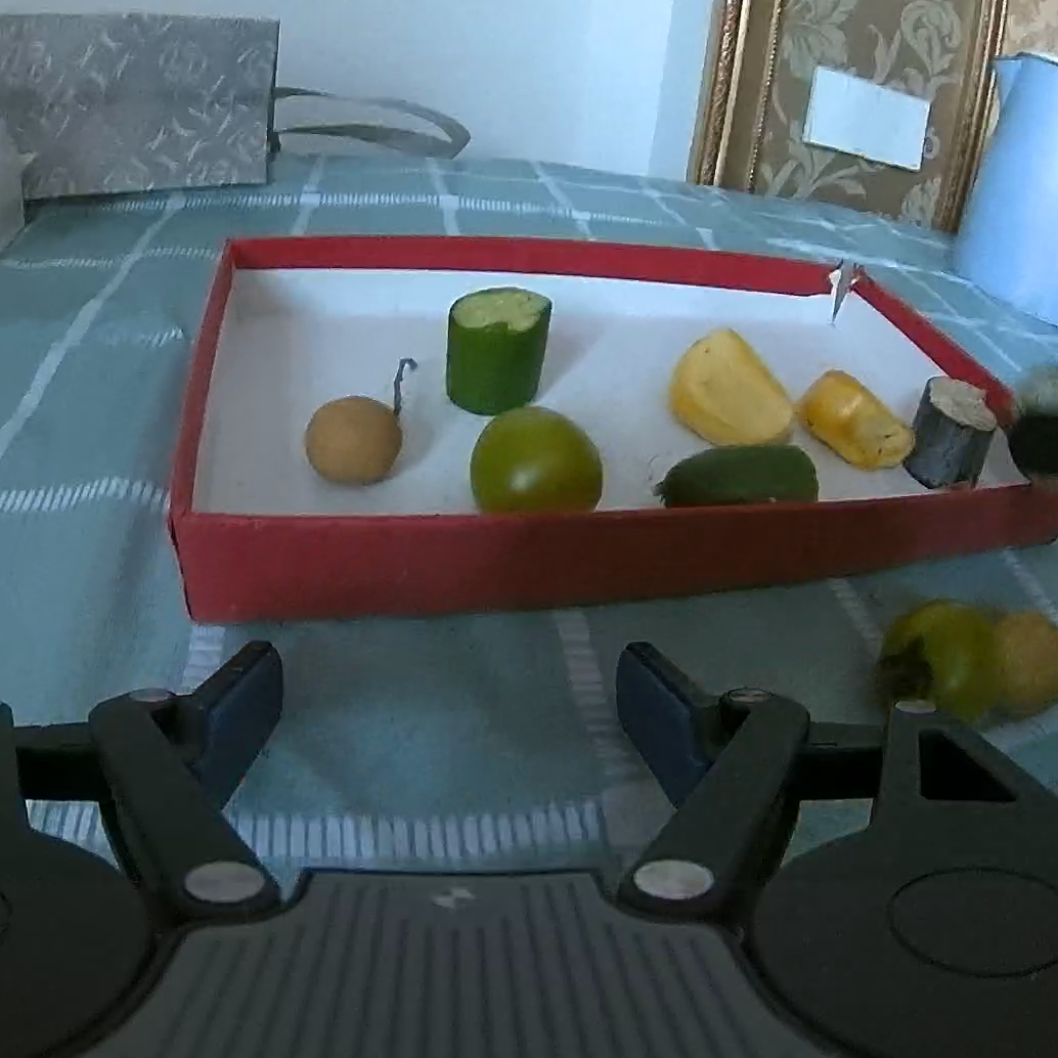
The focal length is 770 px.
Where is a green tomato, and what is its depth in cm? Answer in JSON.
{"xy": [945, 658], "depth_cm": 15.1}
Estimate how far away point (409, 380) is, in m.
0.279
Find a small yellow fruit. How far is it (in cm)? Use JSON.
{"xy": [1032, 663], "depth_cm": 15.7}
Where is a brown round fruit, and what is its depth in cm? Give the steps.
Pixel: (354, 440)
Opposite edges: (303, 441), (401, 441)
Apparent size = 401 − 303 = 98 px
Physical size ≈ 2.8 cm
Depth = focal length × physical size / apparent size = 770 × 2.8 / 98 = 22.0 cm
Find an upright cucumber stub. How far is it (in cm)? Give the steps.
Pixel: (497, 351)
Opposite edges: (446, 344), (543, 358)
Apparent size = √((543 − 446)² + (358 − 344)²) = 98 px
Physical size ≈ 3.3 cm
Depth = focal length × physical size / apparent size = 770 × 3.3 / 98 = 25.9 cm
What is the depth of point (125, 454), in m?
0.233
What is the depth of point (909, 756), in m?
0.076
